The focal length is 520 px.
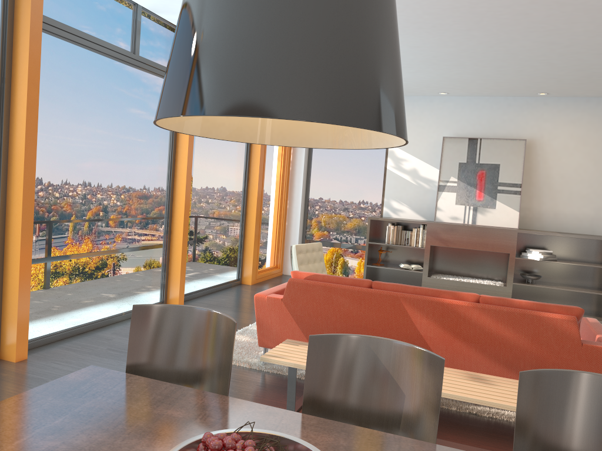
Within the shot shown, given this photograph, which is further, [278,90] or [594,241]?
[594,241]

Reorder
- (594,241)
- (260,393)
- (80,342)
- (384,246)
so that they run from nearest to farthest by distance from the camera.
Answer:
(260,393)
(80,342)
(594,241)
(384,246)

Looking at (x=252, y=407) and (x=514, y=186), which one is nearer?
(x=252, y=407)

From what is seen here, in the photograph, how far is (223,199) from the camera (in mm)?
7272

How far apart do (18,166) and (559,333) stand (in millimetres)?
4032

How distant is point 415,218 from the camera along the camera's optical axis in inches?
333

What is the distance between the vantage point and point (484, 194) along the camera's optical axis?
25.7 ft

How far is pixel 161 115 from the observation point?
1.03m

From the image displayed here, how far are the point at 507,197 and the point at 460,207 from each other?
68cm

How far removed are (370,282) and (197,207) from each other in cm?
339

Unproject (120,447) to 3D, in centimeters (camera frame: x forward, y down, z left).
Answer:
(149, 65, 52)

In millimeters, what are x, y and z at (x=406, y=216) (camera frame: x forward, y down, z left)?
(8522, -65, -1725)

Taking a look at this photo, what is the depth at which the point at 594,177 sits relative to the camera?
757 cm

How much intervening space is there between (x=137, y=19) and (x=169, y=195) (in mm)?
1910

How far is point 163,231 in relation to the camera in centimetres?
601

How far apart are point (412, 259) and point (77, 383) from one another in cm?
694

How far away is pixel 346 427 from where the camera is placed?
1.73m

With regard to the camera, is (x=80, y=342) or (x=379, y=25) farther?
(x=80, y=342)

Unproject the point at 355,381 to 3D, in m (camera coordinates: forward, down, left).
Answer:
(1.90, 0.59, -0.20)

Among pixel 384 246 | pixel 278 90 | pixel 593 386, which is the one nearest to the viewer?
pixel 278 90

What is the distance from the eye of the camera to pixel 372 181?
8.78m

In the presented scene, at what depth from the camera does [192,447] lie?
1363 millimetres

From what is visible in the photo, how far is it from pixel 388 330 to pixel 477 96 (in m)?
5.49
